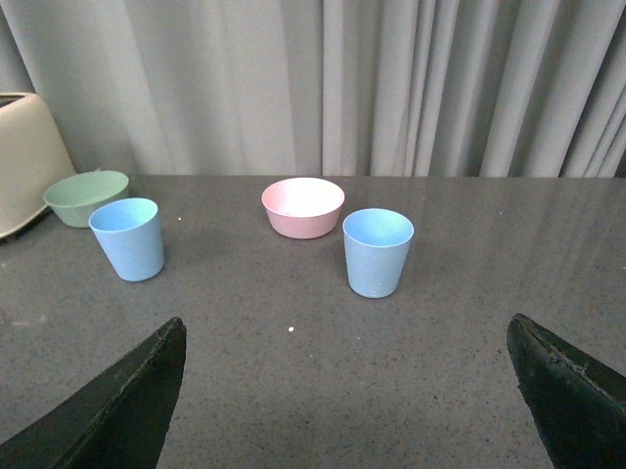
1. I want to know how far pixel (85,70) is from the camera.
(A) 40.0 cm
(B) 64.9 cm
B
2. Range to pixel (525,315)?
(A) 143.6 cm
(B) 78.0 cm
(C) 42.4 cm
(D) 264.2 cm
C
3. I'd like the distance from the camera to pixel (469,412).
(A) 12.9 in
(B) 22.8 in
A
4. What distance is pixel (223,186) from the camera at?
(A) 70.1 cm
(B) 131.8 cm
A
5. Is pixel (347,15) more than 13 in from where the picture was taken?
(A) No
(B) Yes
B
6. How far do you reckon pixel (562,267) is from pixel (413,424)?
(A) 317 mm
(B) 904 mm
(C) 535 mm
A
